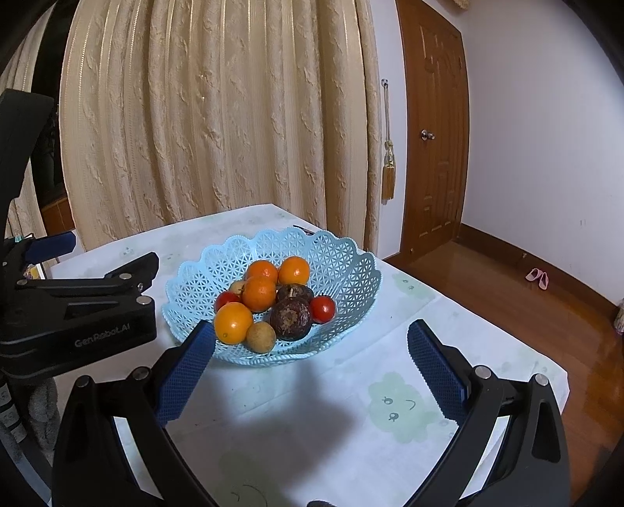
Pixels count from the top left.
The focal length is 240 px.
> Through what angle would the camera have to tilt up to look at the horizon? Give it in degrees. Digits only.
28
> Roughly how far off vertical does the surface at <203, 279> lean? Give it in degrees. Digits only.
37
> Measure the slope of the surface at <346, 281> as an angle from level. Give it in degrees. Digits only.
47
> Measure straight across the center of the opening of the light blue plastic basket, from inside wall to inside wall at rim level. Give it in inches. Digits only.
8
